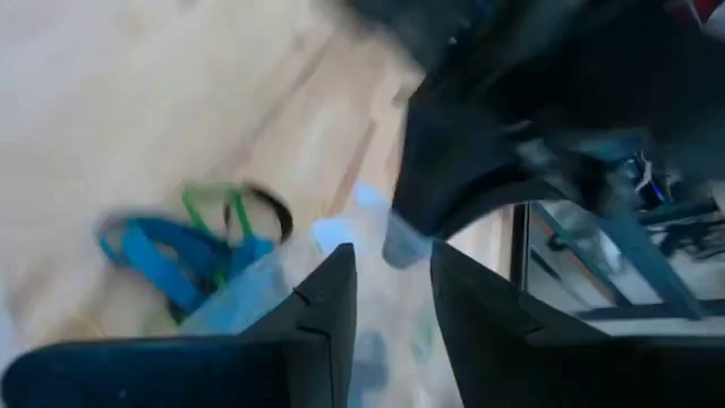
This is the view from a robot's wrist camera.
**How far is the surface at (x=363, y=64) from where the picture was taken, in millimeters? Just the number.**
485

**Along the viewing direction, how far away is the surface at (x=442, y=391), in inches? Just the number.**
15.7

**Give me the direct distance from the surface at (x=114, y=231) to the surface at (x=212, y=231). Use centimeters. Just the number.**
6.5

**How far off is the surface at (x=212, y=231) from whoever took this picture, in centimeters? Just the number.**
29.0

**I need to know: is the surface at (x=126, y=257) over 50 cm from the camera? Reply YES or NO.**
NO.

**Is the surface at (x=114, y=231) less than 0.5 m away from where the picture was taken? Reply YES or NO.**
YES.

